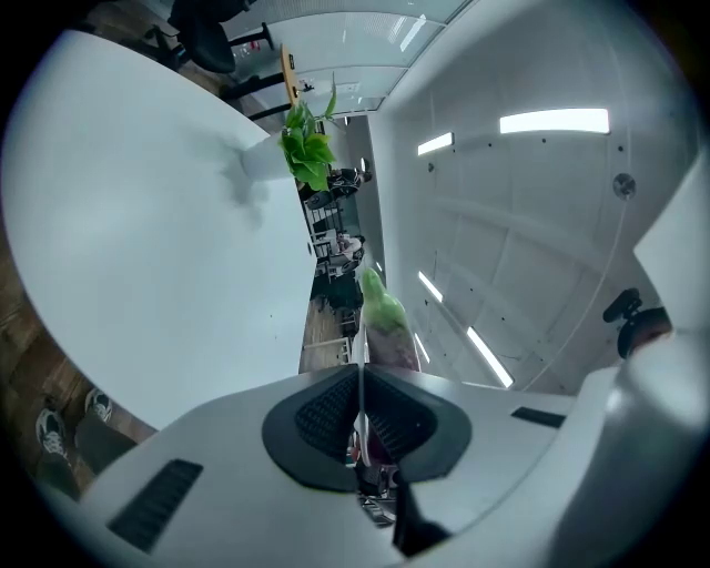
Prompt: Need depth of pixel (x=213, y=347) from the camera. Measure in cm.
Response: 16.0 cm.

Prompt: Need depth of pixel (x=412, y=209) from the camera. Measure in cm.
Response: 472.8 cm.

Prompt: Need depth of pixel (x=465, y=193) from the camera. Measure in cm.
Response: 298.8 cm.

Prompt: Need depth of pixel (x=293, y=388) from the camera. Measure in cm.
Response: 7.0 cm.

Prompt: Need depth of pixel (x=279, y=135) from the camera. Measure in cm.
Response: 25.0 cm.

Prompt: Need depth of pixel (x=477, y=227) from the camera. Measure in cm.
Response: 295.5 cm.

